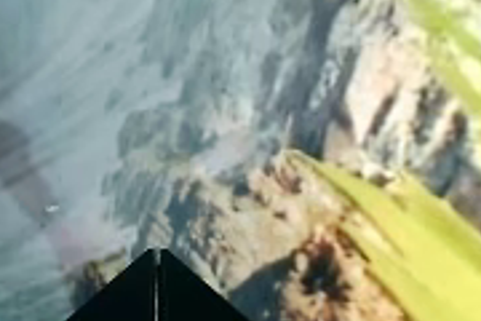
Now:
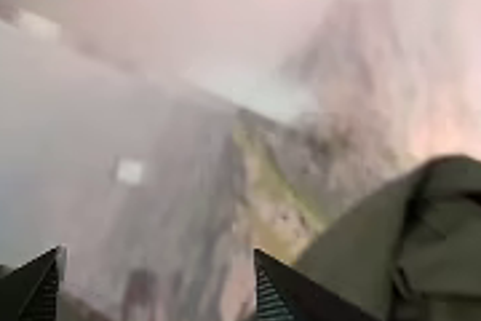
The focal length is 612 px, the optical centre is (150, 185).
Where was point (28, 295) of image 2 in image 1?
on the gripper
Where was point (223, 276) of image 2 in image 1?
[348, 62]
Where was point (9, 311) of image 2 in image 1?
on the gripper
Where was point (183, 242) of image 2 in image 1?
[278, 21]
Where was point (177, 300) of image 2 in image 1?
[274, 94]
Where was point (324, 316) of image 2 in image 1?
on the gripper
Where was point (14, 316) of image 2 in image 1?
on the gripper
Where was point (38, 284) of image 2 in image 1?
on the gripper
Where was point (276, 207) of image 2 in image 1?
out of view
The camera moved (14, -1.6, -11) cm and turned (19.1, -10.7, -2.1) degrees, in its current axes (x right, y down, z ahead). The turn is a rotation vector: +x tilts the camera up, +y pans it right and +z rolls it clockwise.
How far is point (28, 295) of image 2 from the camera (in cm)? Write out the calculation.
In image 1: it moves with the camera, so can't triangulate
Depth ≈ 16.1 cm
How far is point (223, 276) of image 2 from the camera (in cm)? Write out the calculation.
In image 1: (348, 62)
Lens distortion: small
Corrected for the turn = (348, 62) rotated by (-19.1, 10.7, 2.1) degrees = (483, 277)
Disparity in x = 483 − 223 = 260 px
Pixels from centre = 483 − 150 = 333 px
Depth = (focal length × move right − pixels from centre × move ahead) / disparity = (612 × 14 − 333 × (-11)) / 260 = (8568 − (-3663)) / 260 = 12231 / 260 = 47.0 cm
